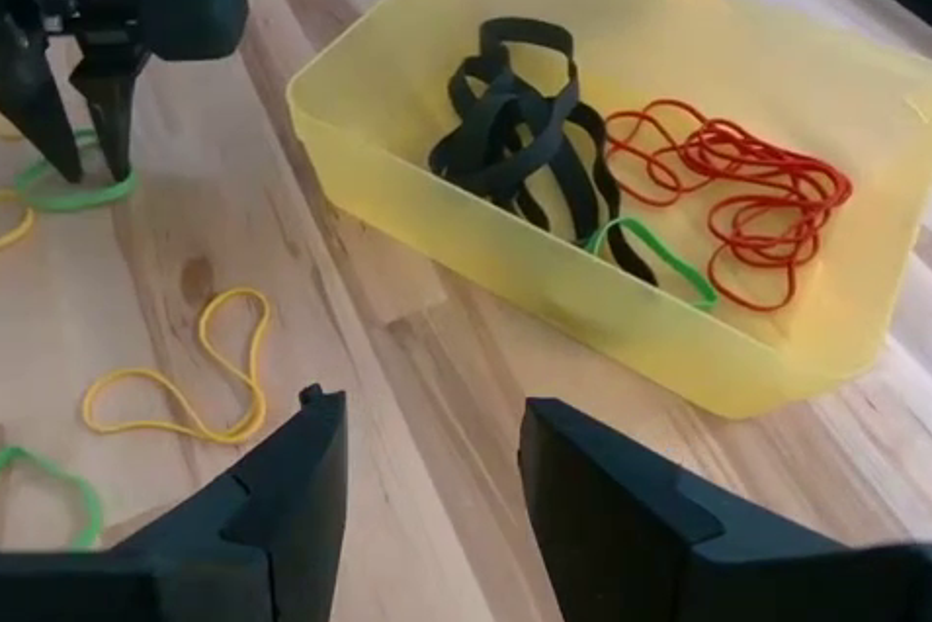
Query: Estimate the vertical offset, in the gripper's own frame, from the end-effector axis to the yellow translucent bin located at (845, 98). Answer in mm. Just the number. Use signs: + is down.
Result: -40
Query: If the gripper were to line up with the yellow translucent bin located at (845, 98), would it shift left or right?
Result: right
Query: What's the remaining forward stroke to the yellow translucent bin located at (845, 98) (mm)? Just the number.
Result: 253
